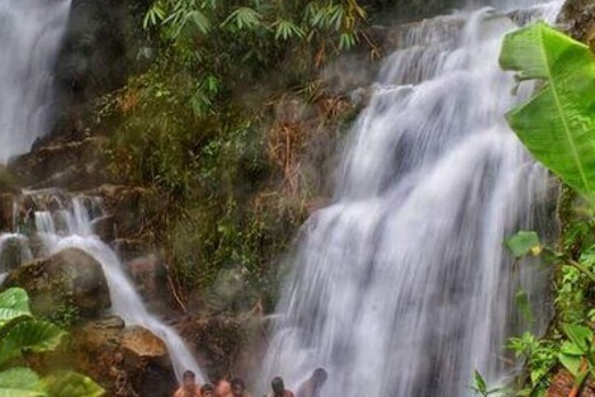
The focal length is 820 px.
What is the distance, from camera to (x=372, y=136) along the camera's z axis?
9.39 meters

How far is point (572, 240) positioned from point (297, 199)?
6083mm

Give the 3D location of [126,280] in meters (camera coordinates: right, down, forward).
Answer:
(-2.15, 1.04, 10.16)

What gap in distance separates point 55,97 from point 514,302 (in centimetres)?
1027

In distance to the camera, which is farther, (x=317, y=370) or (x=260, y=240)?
(x=260, y=240)

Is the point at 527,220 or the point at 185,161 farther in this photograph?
the point at 185,161

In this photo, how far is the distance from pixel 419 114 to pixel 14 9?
9.92m

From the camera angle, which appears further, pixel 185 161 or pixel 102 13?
pixel 102 13

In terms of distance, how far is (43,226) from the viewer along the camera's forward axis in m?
10.5

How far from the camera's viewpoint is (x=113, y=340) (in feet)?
28.3

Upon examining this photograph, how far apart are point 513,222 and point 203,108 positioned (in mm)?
4736

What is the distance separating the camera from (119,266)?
10.3m

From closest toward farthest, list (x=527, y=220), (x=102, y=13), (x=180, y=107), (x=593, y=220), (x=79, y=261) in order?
(x=593, y=220) < (x=527, y=220) < (x=79, y=261) < (x=180, y=107) < (x=102, y=13)

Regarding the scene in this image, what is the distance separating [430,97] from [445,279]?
95.4 inches

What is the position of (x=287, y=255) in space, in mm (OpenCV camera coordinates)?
(-120, 649, 9362)

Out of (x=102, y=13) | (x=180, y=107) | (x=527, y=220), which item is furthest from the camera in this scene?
(x=102, y=13)

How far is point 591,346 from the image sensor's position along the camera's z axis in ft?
8.87

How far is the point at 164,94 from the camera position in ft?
37.9

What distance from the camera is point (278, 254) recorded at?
9.50 m

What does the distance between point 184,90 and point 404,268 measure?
469 cm

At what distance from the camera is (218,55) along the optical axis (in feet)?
35.4

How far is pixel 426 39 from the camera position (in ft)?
33.9

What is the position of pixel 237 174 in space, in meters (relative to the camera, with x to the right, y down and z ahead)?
(-0.76, -0.30, 10.35)
